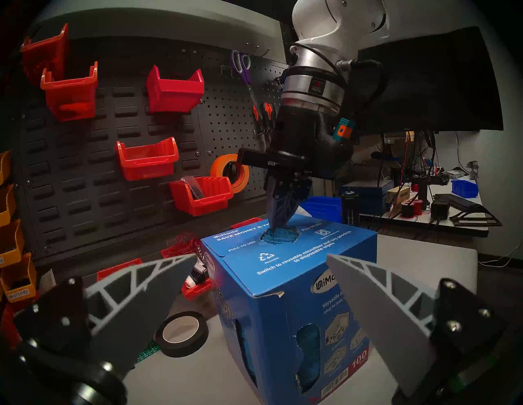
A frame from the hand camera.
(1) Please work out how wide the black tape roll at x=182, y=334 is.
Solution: 0.106 metres.
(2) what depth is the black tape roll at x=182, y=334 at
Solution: 0.383 metres.
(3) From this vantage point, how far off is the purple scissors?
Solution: 0.527 metres.
